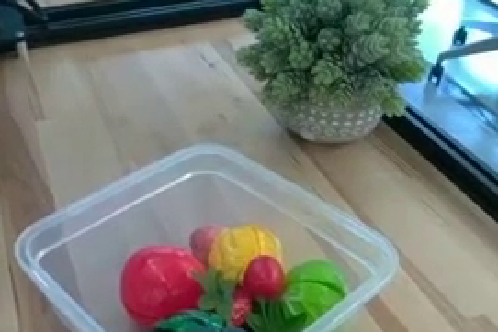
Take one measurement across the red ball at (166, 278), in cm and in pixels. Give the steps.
Physical span ≈ 5.4 cm
Edges: (122, 297), (203, 264)
Apparent span = √((203 - 122)² + (297 - 264)²) = 87 px
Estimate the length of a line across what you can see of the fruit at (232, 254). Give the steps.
Physical span ≈ 4.5 cm
Edges: (209, 265), (274, 235)
Apparent span = √((274 - 209)² + (265 - 235)²) = 72 px
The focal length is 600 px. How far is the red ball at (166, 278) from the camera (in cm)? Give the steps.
Depth = focal length × physical span / apparent span = 600 × 5.4 / 87 = 37.2 cm
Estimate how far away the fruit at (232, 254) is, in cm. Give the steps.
Depth = focal length × physical span / apparent span = 600 × 4.5 / 72 = 37.5 cm
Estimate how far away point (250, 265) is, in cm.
35.0
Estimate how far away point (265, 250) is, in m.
0.366
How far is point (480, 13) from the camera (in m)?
3.239
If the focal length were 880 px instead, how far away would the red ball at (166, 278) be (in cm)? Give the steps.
Depth = focal length × physical span / apparent span = 880 × 5.4 / 87 = 54.6 cm
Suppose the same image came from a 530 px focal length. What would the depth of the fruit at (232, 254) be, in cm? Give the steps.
Depth = focal length × physical span / apparent span = 530 × 4.5 / 72 = 33.1 cm
